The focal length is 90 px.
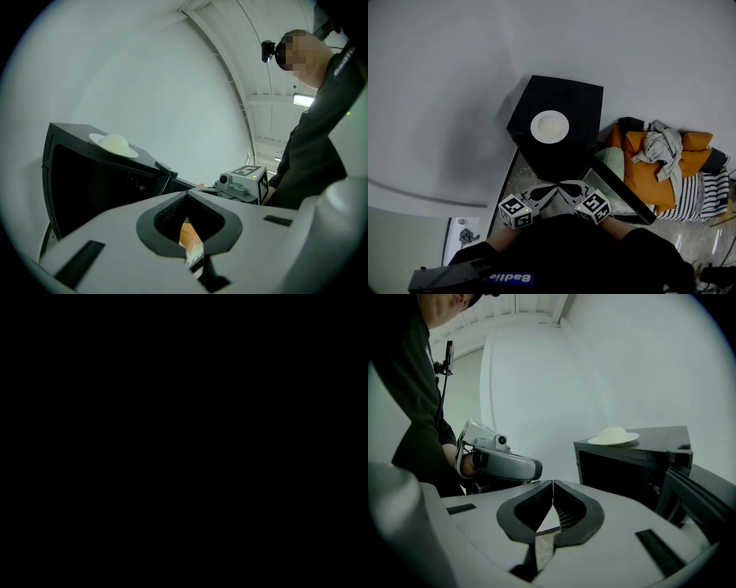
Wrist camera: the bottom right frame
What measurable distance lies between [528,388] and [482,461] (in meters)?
0.730

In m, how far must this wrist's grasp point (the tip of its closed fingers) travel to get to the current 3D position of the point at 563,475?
0.681

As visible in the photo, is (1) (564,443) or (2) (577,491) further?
(1) (564,443)

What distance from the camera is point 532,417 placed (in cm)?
66.6

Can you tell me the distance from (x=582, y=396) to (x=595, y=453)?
66.8 centimetres

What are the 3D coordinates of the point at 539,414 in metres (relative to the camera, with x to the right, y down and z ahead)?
(-0.109, -0.195, 0.676)

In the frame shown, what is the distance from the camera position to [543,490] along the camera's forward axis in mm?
83

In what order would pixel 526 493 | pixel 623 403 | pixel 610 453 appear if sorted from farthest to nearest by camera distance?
pixel 623 403 → pixel 610 453 → pixel 526 493

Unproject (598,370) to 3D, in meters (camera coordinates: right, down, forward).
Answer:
(0.404, -0.609, 0.599)

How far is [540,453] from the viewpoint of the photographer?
68.5 cm

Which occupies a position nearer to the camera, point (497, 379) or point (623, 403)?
point (623, 403)

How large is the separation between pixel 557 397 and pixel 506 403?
42.2 centimetres

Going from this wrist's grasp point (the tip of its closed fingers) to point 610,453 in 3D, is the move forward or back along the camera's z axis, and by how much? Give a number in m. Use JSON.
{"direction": "forward", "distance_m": 0.090}

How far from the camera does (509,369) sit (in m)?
0.613

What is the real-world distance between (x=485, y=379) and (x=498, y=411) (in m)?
0.358

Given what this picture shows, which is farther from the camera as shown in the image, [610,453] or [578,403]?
[578,403]

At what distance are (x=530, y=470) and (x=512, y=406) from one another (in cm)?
69.3

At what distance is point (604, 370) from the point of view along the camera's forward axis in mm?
556

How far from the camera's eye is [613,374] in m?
0.493

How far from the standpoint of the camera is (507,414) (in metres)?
0.631

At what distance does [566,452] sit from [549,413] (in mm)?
351

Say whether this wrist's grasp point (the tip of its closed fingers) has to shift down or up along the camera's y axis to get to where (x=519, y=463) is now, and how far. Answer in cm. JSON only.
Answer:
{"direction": "up", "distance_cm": 2.7}

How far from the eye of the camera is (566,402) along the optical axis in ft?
2.342

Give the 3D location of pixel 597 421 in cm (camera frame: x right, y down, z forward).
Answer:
(43.5, -17.0, 78.8)

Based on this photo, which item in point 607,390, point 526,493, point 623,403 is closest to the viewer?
point 526,493

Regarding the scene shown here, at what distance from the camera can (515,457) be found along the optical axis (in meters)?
0.089

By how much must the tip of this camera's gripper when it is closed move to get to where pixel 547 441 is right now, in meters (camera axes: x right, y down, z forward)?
(-0.037, -0.031, 0.587)
